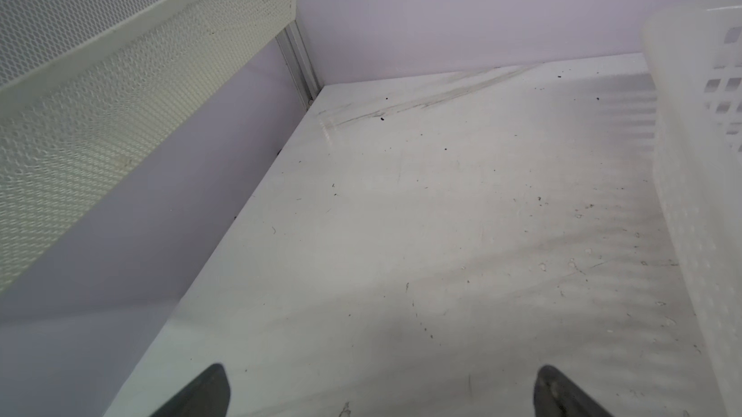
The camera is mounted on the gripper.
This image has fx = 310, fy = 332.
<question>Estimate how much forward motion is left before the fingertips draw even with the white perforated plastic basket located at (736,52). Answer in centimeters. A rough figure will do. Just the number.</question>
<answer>14</answer>
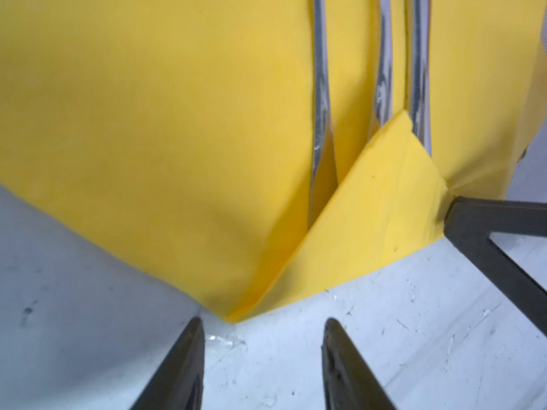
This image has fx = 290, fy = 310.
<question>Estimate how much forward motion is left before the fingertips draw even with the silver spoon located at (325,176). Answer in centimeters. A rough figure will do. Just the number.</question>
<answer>4</answer>
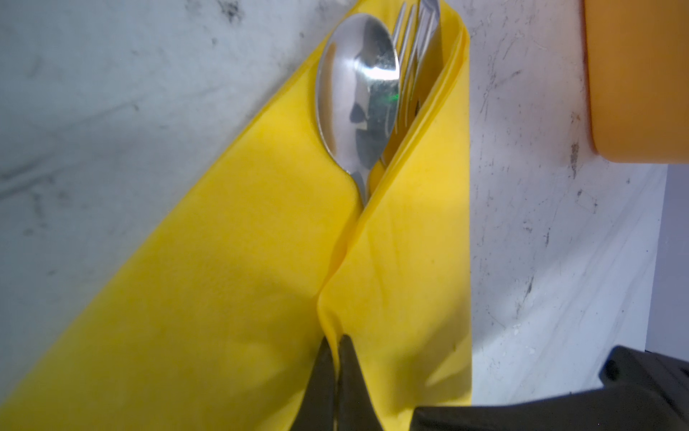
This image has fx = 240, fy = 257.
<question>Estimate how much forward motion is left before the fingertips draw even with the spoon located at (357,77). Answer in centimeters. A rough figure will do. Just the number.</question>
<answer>3</answer>
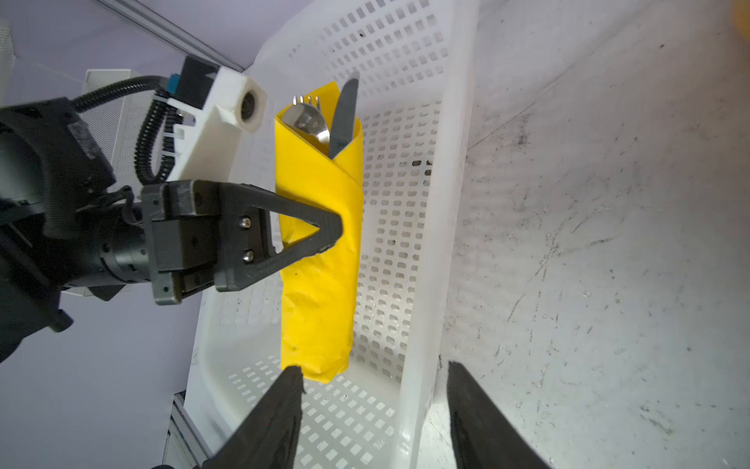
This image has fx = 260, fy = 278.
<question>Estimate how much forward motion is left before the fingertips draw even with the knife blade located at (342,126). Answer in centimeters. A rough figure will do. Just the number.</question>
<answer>13</answer>
